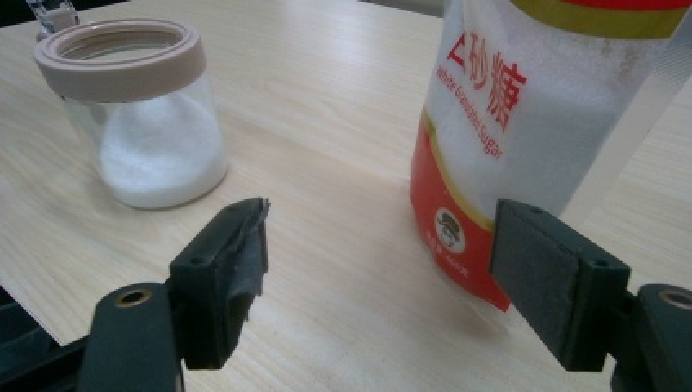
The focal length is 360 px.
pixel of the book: Not in view.
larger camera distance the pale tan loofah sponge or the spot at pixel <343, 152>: No pale tan loofah sponge in this image.
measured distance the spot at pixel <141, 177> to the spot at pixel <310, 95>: 182 millimetres.
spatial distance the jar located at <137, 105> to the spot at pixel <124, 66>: 20 millimetres.
